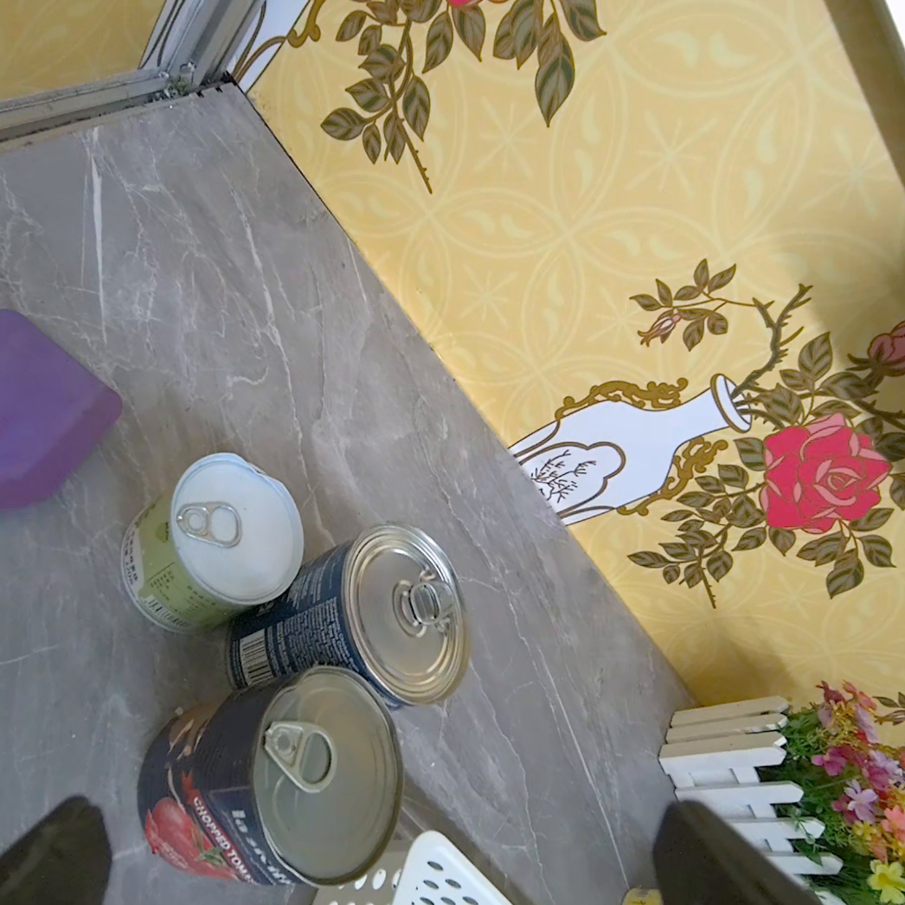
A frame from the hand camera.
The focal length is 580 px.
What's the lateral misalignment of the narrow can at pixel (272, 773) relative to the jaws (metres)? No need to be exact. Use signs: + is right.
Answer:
-0.04
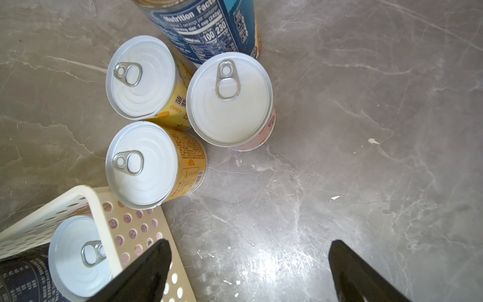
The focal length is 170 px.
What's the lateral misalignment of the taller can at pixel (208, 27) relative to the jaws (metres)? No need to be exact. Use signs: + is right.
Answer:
-0.03
